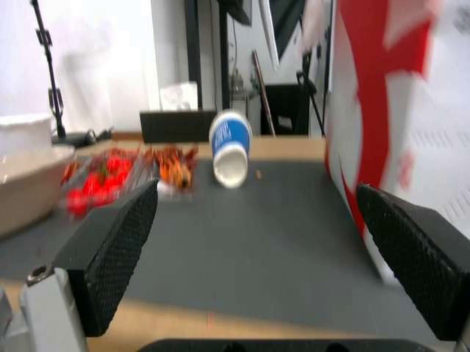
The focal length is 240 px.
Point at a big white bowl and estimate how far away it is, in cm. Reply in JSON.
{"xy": [32, 174], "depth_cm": 30.2}
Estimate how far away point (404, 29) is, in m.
0.179
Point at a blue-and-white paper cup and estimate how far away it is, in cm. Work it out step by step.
Pixel: (230, 133)
Edge pixels: (212, 149), (249, 149)
Apparent size = 249 - 212 = 37 px
Real size ≈ 6.9 cm
Distance from the camera = focal length × real size / apparent size = 240 × 6.9 / 37 = 44.8 cm
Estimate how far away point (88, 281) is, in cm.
7.0
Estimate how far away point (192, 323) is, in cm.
18.1
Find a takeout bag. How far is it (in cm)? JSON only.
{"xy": [399, 123], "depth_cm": 18.4}
